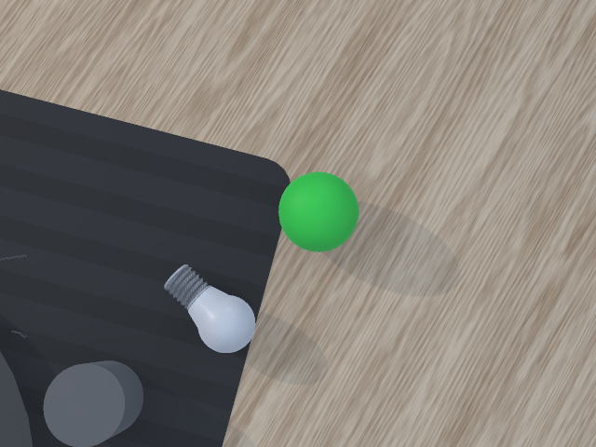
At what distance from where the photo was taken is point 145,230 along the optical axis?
0.35 meters

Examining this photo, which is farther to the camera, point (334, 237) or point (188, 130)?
point (188, 130)

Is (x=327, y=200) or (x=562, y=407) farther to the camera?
(x=562, y=407)

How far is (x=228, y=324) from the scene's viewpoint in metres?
0.32

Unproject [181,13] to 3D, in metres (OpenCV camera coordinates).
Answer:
(-0.065, -0.117, 0.371)

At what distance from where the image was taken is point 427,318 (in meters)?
0.34

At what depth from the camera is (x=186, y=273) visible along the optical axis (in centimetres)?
32.8

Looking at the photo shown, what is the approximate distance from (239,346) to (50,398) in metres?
0.09

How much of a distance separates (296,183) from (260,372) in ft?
0.32

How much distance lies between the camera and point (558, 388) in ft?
1.11

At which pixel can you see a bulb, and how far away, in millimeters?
(213, 311), 318 millimeters

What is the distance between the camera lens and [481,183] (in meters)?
0.35

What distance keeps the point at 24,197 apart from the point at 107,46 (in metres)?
0.09

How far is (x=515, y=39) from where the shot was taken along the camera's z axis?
1.211ft

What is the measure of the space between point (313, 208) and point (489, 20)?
0.16 metres

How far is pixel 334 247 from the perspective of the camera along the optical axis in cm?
32.6

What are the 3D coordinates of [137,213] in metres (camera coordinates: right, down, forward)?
(-0.085, -0.005, 0.352)

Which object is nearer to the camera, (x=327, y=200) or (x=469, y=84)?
(x=327, y=200)

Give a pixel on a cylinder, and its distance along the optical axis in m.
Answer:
[92, 402], 0.300 m
